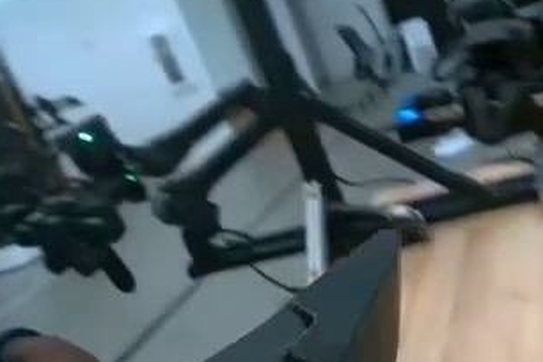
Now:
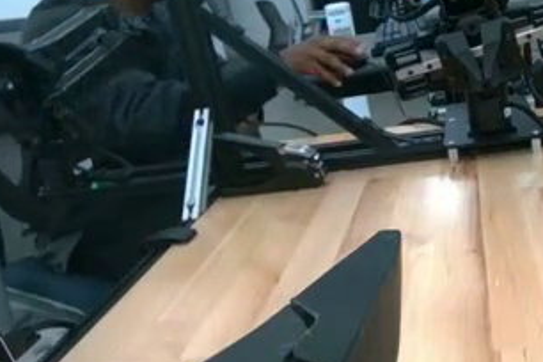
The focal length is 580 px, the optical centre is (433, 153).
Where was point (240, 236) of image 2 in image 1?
hidden
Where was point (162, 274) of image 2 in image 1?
hidden
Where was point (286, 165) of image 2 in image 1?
[392, 225]
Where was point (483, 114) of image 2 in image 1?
out of view
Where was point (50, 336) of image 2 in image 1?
out of view
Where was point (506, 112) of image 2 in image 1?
out of view
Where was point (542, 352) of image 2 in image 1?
out of view
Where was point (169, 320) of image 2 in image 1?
out of view
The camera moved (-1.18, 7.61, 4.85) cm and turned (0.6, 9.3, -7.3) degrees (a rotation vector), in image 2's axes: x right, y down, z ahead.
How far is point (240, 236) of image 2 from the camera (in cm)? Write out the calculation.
Match in image 1: hidden, so can't triangulate
Depth by eye ≈ 61.7 cm
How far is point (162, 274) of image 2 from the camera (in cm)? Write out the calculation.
Match in image 1: hidden, so can't triangulate
Depth by eye ≈ 56.1 cm
